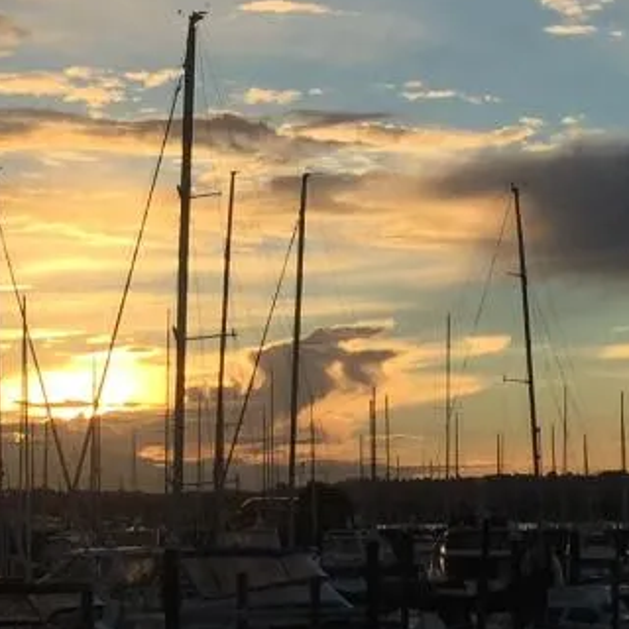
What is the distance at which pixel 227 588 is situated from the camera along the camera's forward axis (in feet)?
153

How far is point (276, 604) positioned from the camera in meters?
45.9

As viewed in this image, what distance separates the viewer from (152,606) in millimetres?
48905

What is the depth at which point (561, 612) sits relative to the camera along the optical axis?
53452 mm

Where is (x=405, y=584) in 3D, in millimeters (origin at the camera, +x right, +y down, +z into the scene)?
(2358, 6973, 54509)

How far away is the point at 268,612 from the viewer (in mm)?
45763

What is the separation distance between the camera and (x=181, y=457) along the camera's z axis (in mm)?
43279

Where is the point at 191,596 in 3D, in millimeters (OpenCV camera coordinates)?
(-2764, 6354, 47420)

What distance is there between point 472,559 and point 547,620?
17.1 meters

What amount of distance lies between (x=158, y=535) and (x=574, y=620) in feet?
42.3

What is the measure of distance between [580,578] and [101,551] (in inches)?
1033

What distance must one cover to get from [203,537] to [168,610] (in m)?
17.9

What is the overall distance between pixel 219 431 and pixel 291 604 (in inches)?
303

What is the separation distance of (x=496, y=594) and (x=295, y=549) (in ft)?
38.3

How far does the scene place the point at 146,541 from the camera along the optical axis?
62033 mm

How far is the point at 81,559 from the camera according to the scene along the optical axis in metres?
50.3

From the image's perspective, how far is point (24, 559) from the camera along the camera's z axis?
51893 mm

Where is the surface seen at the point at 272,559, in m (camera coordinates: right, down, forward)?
(-0.93, 5.41, 46.60)
